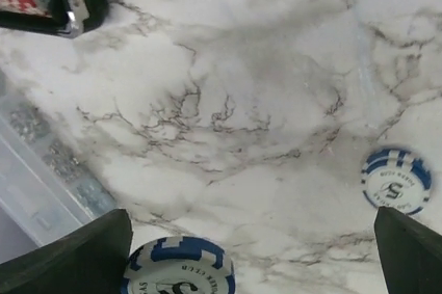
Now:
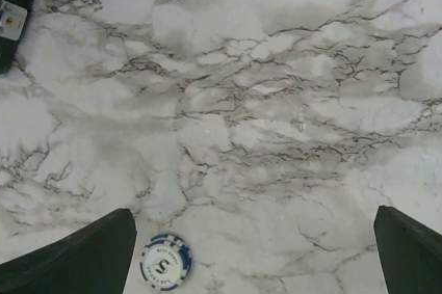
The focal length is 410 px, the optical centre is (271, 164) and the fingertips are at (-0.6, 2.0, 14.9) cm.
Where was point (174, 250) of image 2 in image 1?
[404, 170]
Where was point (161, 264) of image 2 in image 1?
[392, 188]
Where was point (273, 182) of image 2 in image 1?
out of view
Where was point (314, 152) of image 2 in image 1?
out of view
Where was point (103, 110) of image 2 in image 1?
[237, 16]
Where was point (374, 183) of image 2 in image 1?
out of view
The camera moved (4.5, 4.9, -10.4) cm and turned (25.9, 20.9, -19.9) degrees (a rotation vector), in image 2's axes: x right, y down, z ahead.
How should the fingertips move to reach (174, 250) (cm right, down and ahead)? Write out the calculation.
In image 1: (404, 170)
Lens distortion: small
With the camera's turn undone = (404, 170) rotated by (-25.9, -20.9, 19.9) degrees = (212, 388)
Shift in y = 388 - 250 = 138 px
Pixels from centre = 388 - 164 = 224 px
Depth = (focal length * move down - pixels from centre * move ahead) / shift = (410 * 4.9 - 224 * (-10.4)) / 138 = (2009 - (-2329.6)) / 138 = 4338.6 / 138 = 31.4 cm
Right of the camera = (x - centre x) * depth / focal length = (174 - 271) * 31.4 / 410 = -7.4 cm
Down from the camera = (y - centre y) * depth / focal length = (250 - 164) * 31.4 / 410 = 6.6 cm
From the fingertips = (right, down, depth) - fingertips = (-7.4, 6.6, 31.4) - (-0.6, 2.0, 14.9) = (-6.8, 4.6, 16.5) cm
Would the fingertips close on that exact spot? no
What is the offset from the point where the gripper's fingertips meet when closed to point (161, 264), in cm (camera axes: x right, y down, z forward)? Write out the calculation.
In image 1: (392, 188)
Lens distortion: small
With the camera's turn undone = (392, 188) rotated by (-25.9, -20.9, 19.9) degrees = (193, 407)
Shift in y = 407 - 264 = 143 px
Pixels from centre = 407 - 164 = 243 px
Depth = (focal length * move down - pixels from centre * move ahead) / shift = (410 * 4.9 - 243 * (-10.4)) / 143 = (2009 - (-2527.2)) / 143 = 4536.2 / 143 = 31.7 cm
Right of the camera = (x - centre x) * depth / focal length = (161 - 271) * 31.7 / 410 = -8.5 cm
Down from the camera = (y - centre y) * depth / focal length = (264 - 164) * 31.7 / 410 = 7.7 cm
From the fingertips = (right, down, depth) - fingertips = (-8.5, 7.7, 31.7) - (-0.6, 2.0, 14.9) = (-7.9, 5.7, 16.8) cm
Would the fingertips close on that exact spot? no
